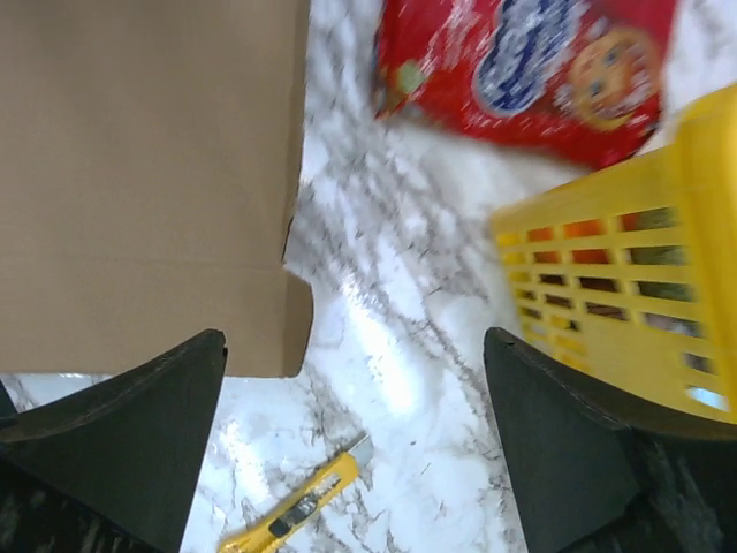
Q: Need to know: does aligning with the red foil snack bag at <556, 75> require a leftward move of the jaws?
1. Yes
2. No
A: 2
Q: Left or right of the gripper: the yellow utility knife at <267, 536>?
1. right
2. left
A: 2
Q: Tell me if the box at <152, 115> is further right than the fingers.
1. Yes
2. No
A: 2
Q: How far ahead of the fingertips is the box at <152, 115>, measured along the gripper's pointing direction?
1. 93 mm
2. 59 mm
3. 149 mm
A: 3
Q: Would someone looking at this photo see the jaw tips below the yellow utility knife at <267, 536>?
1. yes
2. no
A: 2
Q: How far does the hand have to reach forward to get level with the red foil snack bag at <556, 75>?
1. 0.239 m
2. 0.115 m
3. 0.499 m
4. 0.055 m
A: 1
